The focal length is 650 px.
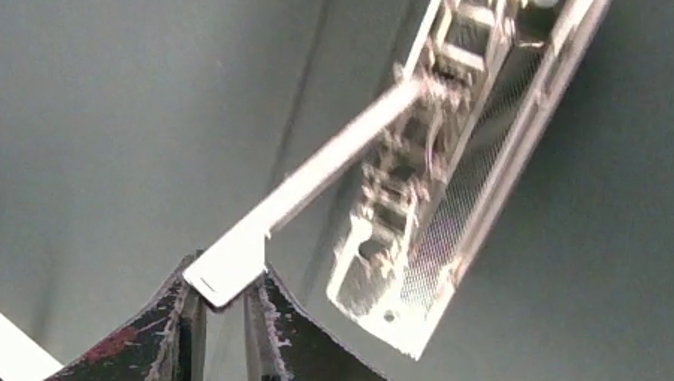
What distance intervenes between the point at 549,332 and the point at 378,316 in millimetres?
42

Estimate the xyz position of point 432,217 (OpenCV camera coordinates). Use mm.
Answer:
(22, 6, 160)

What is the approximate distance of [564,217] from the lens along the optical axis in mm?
147

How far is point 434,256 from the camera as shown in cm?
16.3

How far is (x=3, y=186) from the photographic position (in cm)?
23.6

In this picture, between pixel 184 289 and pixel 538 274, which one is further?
pixel 538 274

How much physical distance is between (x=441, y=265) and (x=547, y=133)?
0.134 ft

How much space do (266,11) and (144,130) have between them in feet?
0.192

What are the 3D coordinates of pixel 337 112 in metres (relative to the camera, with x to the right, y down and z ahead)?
(-0.001, -0.019, 0.163)

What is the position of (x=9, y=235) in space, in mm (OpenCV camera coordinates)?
(-131, 18, 243)

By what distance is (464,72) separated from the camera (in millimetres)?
146

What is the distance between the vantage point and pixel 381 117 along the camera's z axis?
145mm

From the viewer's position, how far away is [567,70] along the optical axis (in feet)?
0.452

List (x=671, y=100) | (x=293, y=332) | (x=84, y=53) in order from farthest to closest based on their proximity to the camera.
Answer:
1. (x=84, y=53)
2. (x=671, y=100)
3. (x=293, y=332)

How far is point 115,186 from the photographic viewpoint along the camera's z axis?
20.7 centimetres

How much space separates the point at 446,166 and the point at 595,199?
3.2 cm

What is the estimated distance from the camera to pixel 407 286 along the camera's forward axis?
170 millimetres

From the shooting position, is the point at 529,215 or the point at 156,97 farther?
the point at 156,97

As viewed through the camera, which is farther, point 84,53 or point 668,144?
point 84,53

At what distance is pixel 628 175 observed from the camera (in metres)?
0.139

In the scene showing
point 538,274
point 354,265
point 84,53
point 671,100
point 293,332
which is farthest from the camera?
point 84,53

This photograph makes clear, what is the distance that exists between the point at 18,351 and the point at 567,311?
0.739ft
